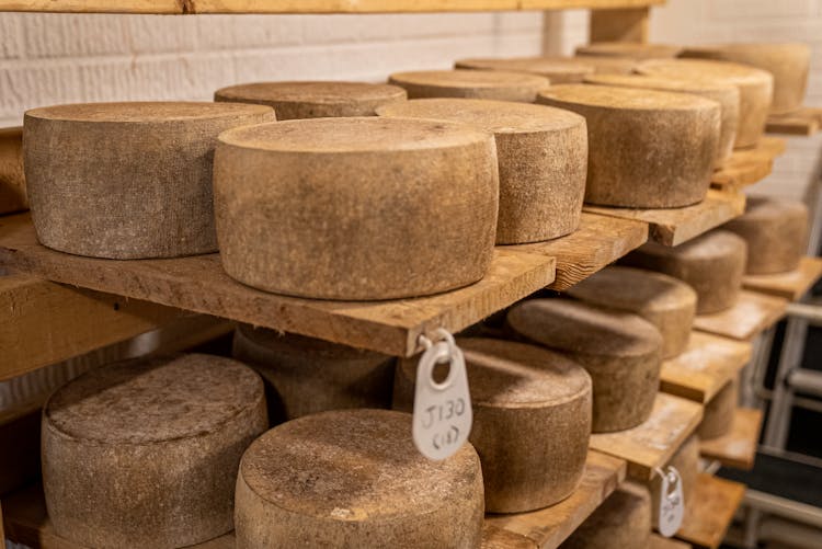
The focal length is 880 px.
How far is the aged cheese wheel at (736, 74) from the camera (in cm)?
211.1
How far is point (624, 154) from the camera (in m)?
1.528
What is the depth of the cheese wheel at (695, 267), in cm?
236.5
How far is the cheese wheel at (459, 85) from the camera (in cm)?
174.8
